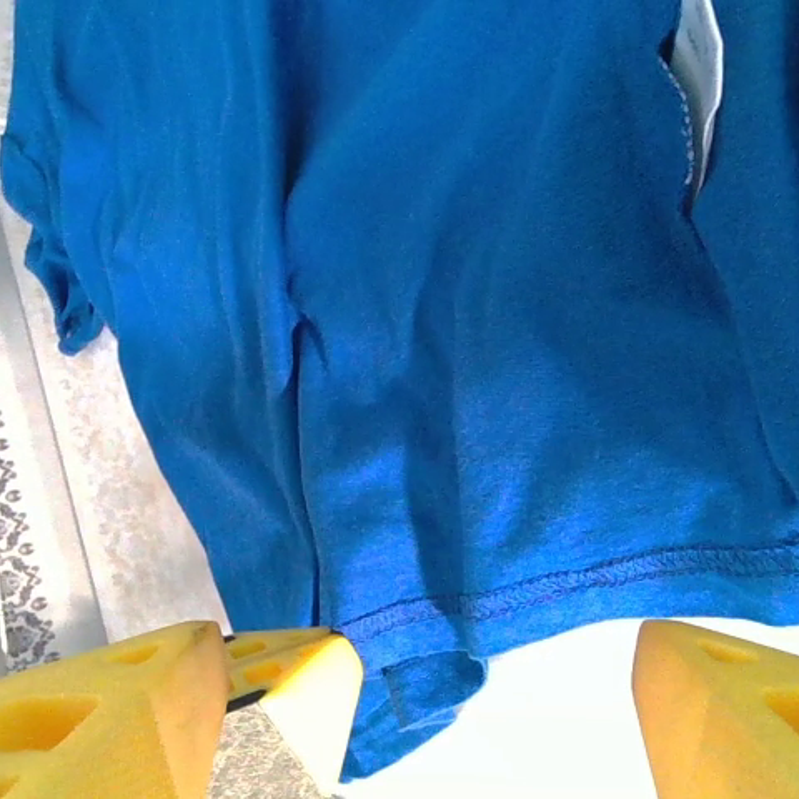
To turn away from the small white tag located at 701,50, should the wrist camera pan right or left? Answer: Left
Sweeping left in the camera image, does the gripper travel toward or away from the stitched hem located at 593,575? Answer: Away from
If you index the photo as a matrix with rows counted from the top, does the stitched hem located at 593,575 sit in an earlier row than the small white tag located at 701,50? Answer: No
